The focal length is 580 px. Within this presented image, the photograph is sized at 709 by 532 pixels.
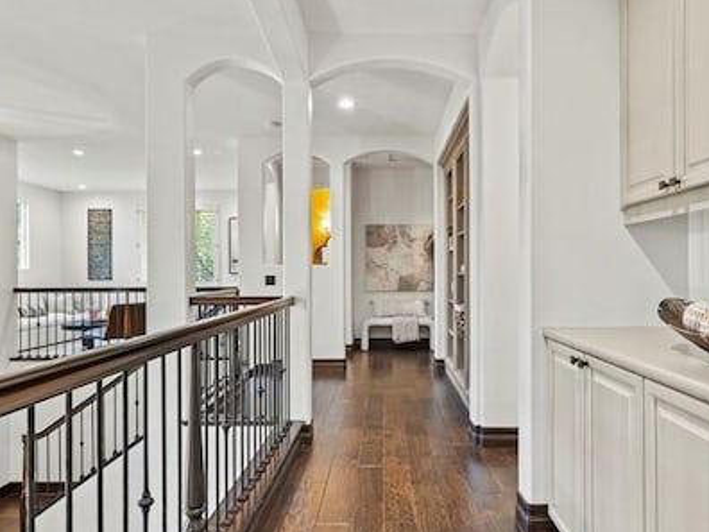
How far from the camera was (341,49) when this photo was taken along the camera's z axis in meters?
4.02

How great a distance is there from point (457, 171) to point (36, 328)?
616 cm

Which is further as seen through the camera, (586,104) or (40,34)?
(40,34)

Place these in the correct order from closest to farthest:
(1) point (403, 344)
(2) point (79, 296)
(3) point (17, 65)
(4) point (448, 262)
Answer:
1. (3) point (17, 65)
2. (4) point (448, 262)
3. (1) point (403, 344)
4. (2) point (79, 296)

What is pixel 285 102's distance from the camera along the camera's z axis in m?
3.98

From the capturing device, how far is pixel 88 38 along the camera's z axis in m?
4.25

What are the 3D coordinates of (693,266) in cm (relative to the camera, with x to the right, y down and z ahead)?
(138, 0, 228)

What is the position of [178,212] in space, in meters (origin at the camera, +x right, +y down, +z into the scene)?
(-1.17, -0.36, 3.96)

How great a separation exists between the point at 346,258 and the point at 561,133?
15.9 feet

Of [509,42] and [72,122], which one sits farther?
[72,122]

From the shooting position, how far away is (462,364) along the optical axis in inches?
200

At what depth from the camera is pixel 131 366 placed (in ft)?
4.65

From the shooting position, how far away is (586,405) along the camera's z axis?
1.93 m

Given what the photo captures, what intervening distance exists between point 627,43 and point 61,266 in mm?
12503

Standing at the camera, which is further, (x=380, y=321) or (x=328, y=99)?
(x=380, y=321)

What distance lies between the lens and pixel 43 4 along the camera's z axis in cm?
373

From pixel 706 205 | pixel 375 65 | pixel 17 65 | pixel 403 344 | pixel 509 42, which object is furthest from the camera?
pixel 403 344

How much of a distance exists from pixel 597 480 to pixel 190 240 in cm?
303

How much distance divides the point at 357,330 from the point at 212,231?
15.8 ft

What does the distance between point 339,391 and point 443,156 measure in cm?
277

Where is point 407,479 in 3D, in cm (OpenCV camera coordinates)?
(29, 116, 312)

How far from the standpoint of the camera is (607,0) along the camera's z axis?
245cm

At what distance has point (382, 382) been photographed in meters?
5.92
